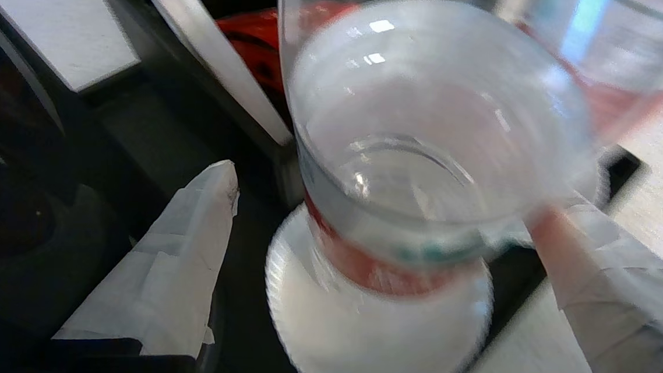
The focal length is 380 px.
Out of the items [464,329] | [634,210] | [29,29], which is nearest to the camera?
[464,329]

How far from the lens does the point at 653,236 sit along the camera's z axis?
19.7 centimetres

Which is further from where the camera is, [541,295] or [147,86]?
[147,86]

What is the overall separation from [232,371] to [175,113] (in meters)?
0.14

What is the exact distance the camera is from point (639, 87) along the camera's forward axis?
0.807 ft

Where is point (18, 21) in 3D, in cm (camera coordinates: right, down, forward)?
(-21.8, -11.5, 27.3)

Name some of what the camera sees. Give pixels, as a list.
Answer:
- white coaster (378, 340)

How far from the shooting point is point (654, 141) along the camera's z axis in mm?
227

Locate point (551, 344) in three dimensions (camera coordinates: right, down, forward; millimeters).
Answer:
(103, 74, 172)

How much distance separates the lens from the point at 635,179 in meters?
0.21

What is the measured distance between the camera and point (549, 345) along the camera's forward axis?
0.17 meters

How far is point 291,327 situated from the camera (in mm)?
160

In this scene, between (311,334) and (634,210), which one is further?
(634,210)

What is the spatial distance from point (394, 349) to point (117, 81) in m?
0.22

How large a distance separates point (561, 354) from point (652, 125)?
16.5 cm

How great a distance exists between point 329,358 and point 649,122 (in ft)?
0.81

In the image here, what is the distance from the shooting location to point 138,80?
0.781 ft

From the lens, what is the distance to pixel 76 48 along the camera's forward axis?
25.9 cm
